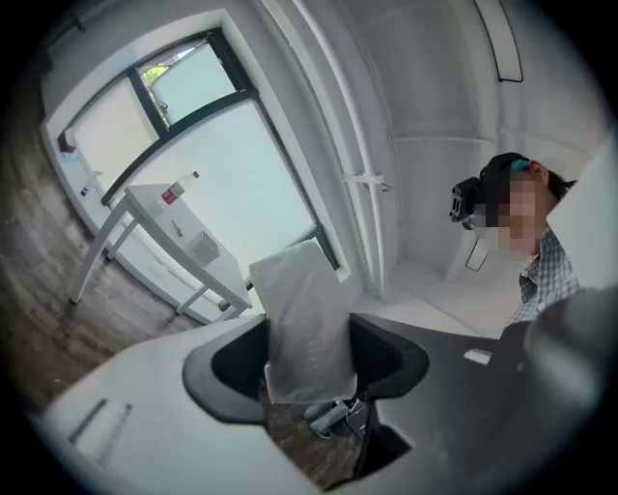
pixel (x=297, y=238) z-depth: 1.79 m
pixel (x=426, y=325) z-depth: 1.92 m
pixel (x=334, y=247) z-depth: 1.98 m
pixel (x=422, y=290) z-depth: 2.28 m
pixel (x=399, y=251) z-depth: 2.82 m
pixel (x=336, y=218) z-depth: 1.58 m
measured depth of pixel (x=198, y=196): 1.05 m
